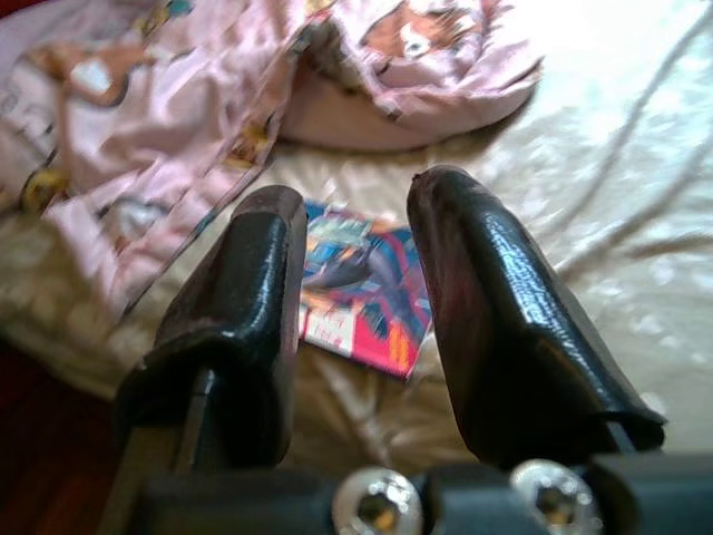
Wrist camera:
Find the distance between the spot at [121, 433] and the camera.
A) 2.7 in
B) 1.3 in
A
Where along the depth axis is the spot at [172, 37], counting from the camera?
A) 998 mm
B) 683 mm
B
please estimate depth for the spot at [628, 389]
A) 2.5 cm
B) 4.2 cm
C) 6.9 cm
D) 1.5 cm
C
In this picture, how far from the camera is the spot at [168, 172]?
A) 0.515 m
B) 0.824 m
A
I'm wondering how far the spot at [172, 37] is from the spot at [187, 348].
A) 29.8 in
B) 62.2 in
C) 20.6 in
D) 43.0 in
A
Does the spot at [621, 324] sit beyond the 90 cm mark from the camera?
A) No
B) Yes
A
